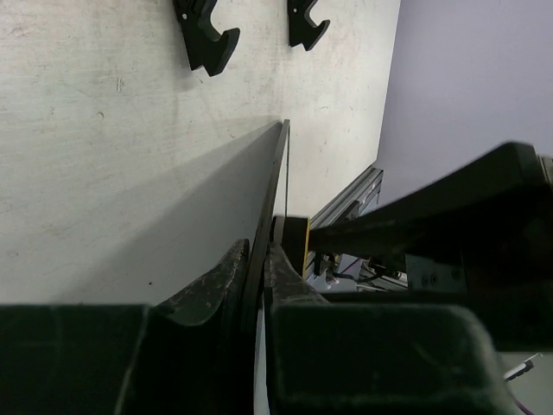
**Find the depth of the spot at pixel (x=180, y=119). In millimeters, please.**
227 mm

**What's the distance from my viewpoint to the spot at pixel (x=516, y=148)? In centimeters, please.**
13 cm

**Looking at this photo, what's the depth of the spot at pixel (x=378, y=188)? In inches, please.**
33 in

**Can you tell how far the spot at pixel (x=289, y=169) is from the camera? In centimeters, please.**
39 cm

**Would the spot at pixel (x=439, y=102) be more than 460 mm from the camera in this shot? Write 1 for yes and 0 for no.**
1

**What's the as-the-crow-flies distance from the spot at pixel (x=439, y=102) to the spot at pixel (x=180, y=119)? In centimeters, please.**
67 cm

